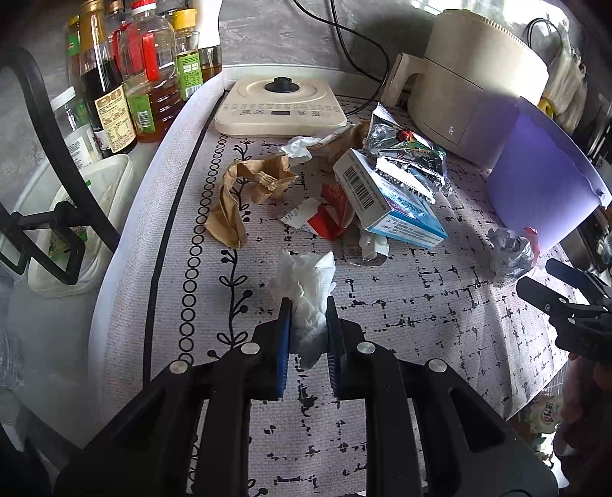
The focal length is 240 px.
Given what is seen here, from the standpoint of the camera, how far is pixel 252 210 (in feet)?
0.671

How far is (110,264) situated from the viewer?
0.399 feet

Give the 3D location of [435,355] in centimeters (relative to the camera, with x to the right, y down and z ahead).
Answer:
(9.9, 8.4, 14.5)

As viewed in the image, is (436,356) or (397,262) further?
(397,262)

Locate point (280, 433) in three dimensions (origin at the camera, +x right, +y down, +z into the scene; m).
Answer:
(-0.015, 0.115, 0.109)

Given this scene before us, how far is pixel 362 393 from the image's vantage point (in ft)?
0.215

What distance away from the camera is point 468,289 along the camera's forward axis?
0.179m

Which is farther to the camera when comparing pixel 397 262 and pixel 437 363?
pixel 397 262

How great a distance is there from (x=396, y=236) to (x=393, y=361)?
0.105 m

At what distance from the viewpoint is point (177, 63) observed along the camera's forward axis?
0.760 feet

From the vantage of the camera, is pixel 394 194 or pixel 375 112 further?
pixel 375 112

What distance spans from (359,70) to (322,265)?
0.441m

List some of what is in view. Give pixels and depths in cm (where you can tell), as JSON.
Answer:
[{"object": "blue-and-white medicine box", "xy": [386, 199], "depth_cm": 13.2}, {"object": "cream induction cooker", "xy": [281, 107], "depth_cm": 27.7}, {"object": "red-and-white wrapper", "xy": [325, 216], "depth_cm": 19.5}, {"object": "crumpled white tissue", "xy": [306, 283], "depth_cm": 12.0}, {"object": "beige air fryer", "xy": [471, 80], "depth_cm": 20.8}, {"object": "black rack", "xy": [61, 151]}]

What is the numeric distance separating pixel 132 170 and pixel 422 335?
0.334 metres

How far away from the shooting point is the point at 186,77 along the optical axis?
0.836 ft

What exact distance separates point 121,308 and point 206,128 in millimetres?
259

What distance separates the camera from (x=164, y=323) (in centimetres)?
13.9

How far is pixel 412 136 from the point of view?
0.174 meters
